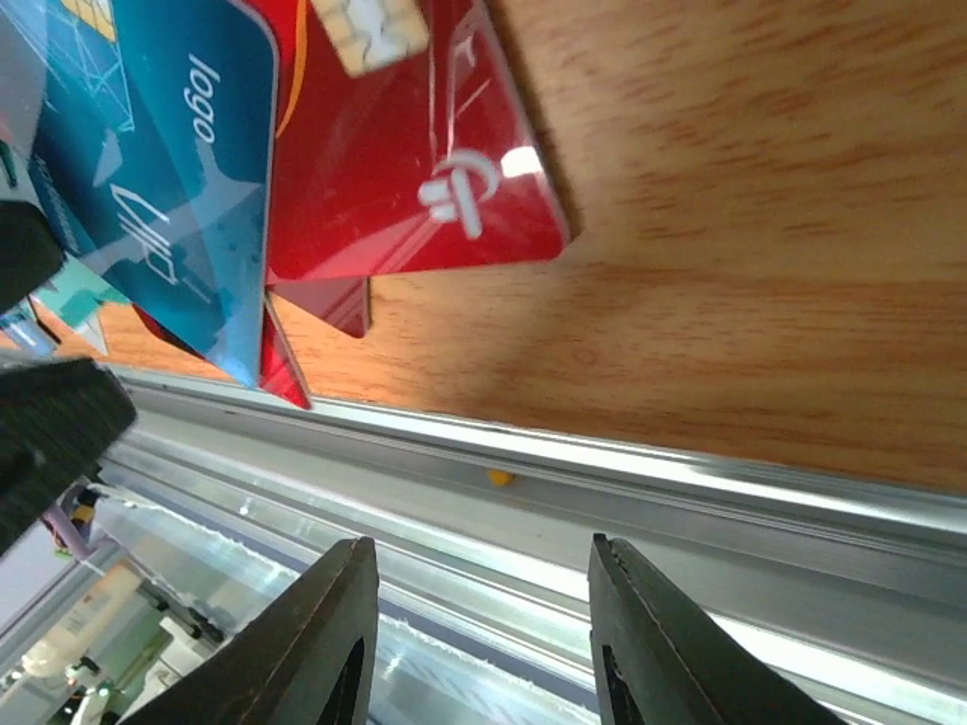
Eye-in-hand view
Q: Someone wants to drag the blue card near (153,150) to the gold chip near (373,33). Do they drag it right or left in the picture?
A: right
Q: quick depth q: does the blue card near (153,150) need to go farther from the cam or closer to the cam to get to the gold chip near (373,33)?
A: closer
